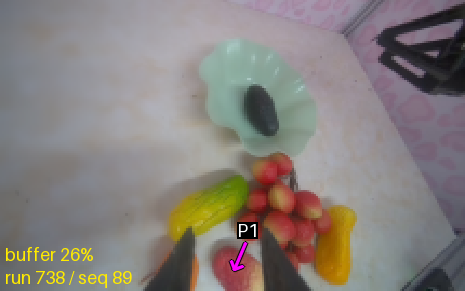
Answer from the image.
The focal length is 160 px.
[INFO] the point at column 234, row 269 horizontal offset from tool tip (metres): right by 0.010
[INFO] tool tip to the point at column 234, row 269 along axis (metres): 0.051
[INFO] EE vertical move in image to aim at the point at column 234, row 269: down
